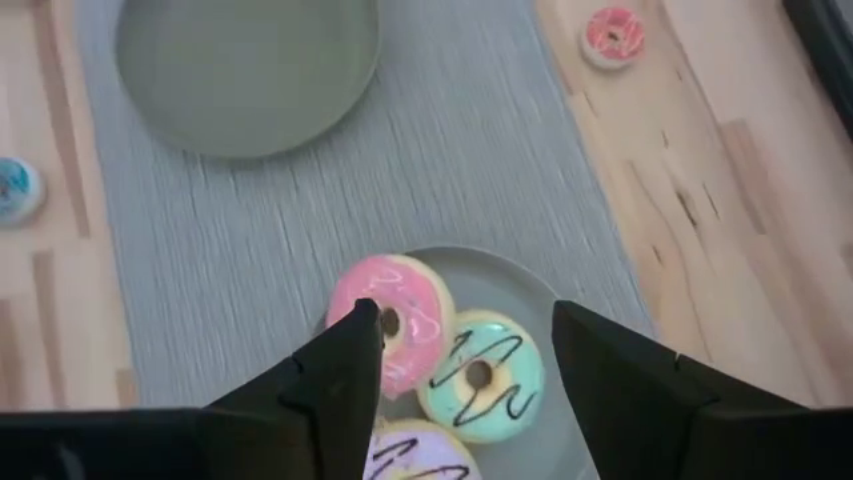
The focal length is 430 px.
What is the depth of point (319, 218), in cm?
31.7
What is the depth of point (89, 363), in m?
0.297
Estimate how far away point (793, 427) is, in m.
0.044
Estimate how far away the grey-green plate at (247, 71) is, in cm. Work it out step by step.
Actual span ~ 17.4 cm
Edge pixels: (123, 79), (368, 79)
Span in pixels = 368 - 123 = 245 px
Distance = focal length * actual span / span in pixels = 430 * 17.4 / 245 = 30.5 cm
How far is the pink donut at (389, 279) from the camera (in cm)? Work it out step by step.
Actual span ~ 7.9 cm
Edge pixels: (353, 266), (437, 366)
Span in pixels = sqrt((437 - 353)**2 + (366 - 266)**2) = 131 px
Distance = focal length * actual span / span in pixels = 430 * 7.9 / 131 = 25.9 cm
